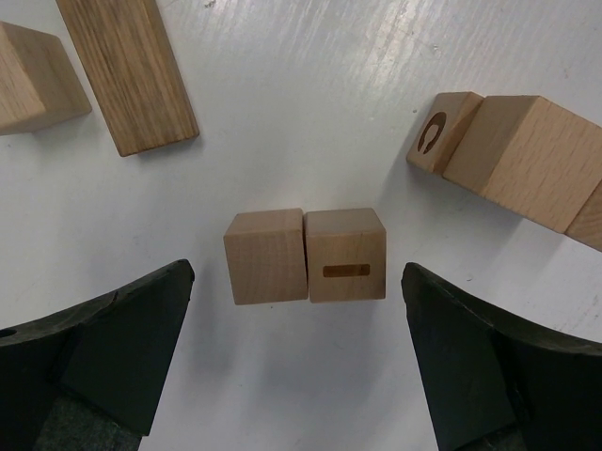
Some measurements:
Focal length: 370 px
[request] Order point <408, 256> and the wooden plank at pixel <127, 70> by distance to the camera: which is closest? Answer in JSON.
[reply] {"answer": "wooden plank at pixel <127, 70>"}
